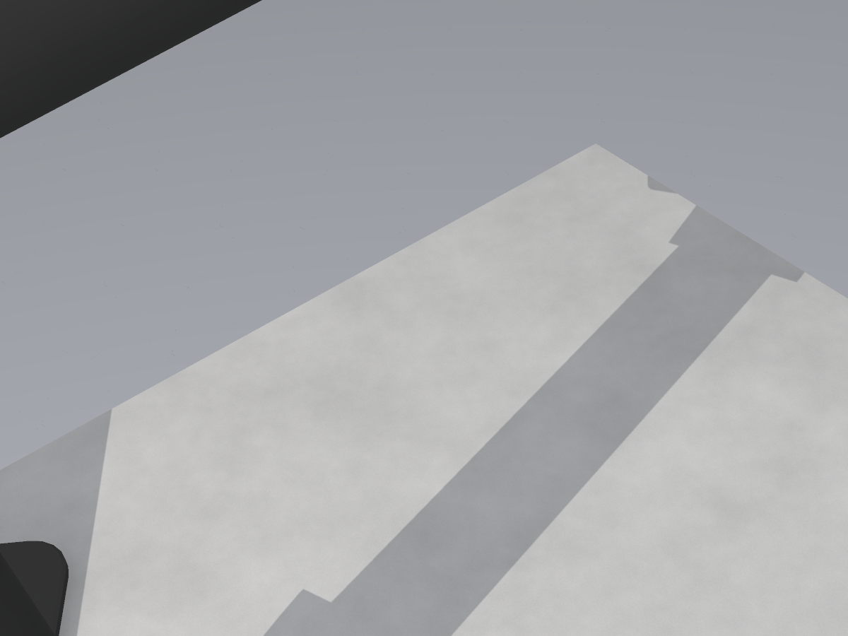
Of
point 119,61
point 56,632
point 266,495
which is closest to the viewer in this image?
point 119,61

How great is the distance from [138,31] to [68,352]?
1858mm

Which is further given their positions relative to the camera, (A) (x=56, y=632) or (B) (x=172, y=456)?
(B) (x=172, y=456)

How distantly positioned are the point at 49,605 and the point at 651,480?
361 mm

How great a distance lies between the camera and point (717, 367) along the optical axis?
3.107ft

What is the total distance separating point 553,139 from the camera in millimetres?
2537

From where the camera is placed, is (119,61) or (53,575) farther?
(53,575)

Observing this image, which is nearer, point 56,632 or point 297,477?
point 56,632

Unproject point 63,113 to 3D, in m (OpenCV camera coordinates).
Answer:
(-0.677, -0.384, 2.732)

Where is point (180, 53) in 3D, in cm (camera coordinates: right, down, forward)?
(-47.8, -52.0, 285.8)

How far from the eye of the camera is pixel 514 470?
0.895 metres

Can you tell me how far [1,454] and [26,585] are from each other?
4.222ft

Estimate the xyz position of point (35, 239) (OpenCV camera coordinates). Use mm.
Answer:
(-653, -131, 2449)

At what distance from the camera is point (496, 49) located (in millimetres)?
2772

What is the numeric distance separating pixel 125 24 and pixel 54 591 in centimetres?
49.8

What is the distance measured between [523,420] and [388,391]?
0.093 m

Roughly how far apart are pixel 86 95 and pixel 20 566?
80.18 inches

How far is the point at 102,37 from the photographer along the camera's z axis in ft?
1.388

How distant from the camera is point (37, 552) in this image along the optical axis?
0.865m

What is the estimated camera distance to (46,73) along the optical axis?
0.412 metres

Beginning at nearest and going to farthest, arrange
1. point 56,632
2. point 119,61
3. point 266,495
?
point 119,61 → point 56,632 → point 266,495

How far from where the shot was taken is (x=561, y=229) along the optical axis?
3.498 feet

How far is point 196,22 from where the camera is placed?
45.7 centimetres
